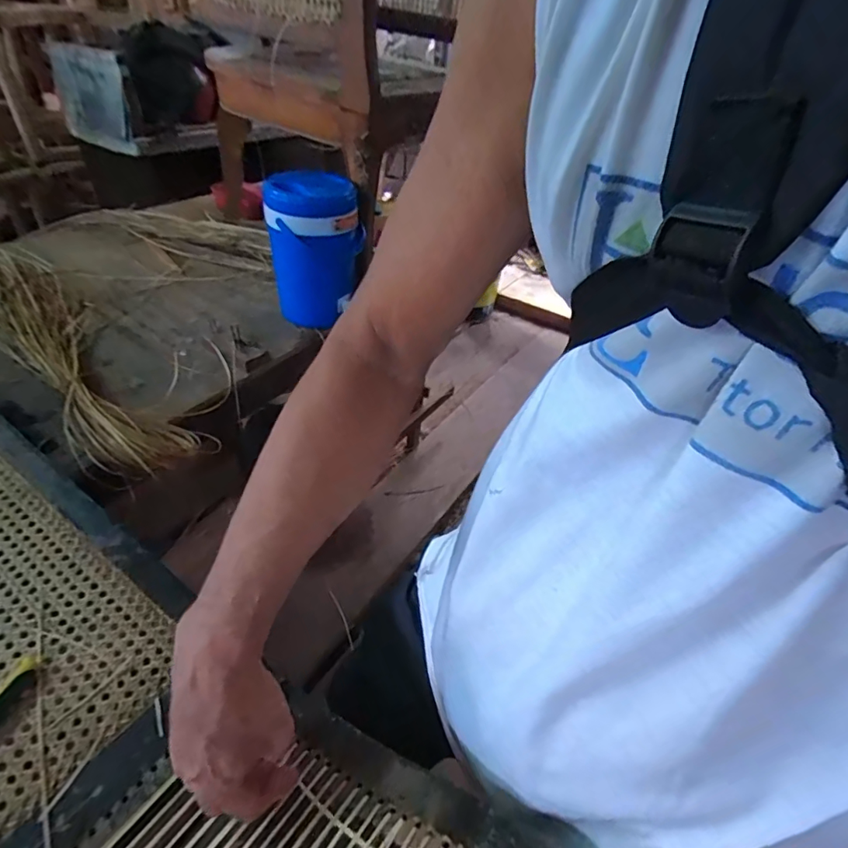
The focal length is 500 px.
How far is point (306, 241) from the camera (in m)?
0.89
